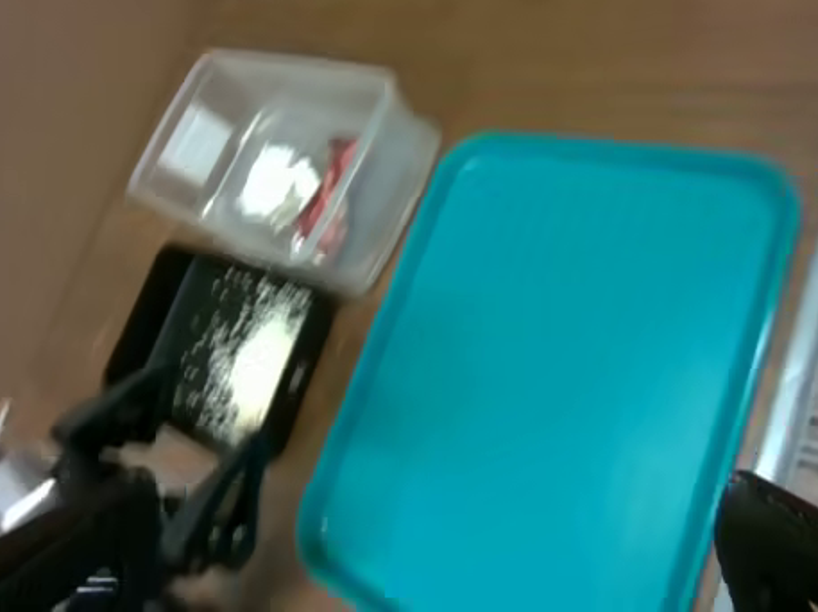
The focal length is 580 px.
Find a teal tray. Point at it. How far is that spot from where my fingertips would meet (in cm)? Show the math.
Where the fingertips would meet: at (436, 500), depth ≈ 9.5 cm
Teal tray: at (566, 342), depth ≈ 44.7 cm
Forward = object depth − fingertip depth = 44.7 − 9.5 = 35.2 cm
Right of the fingertips ≈ 9.9 cm
Down from the fingertips ≈ 0.8 cm
Total distance = √(forward² + right² + down²) = √(35.2² + 9.9² + 0.8²) = 36.6 cm
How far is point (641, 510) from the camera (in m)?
0.38
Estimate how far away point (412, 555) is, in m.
0.45
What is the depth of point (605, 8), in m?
0.54
